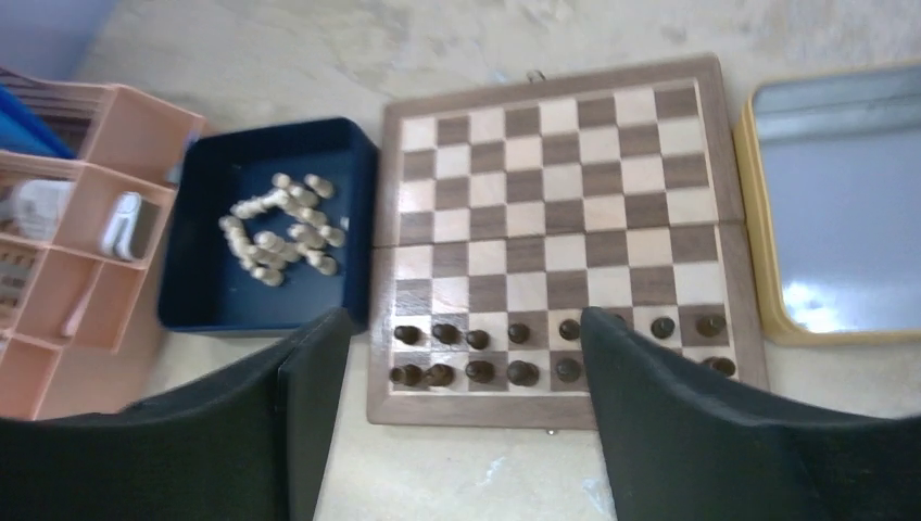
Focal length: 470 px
**Question:** Tool tip moves 9 centimetres along its heading. Still short of the blue tray located at (x=218, y=303) afterwards?
**Answer:** Yes

**Question:** please estimate depth for the dark pawn located at (x=522, y=373)
Use centimetres. Leave out the unit.
**Answer:** 33.9

**Question:** how much to nudge the hand left or right for the blue tray located at (x=218, y=303)
Use centimetres. Leave out the unit. Positive means right.
**Answer:** -24.4

**Question:** How far are the gripper fingertips from the chessboard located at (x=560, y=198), in centimetres? Leave out the unit.
**Answer:** 24.8

**Question:** How much do the fingers need to go left or right to get in line with the dark pawn located at (x=522, y=373), in centimetres? Leave out the unit. Use signs: + is right.
**Answer:** 4.0

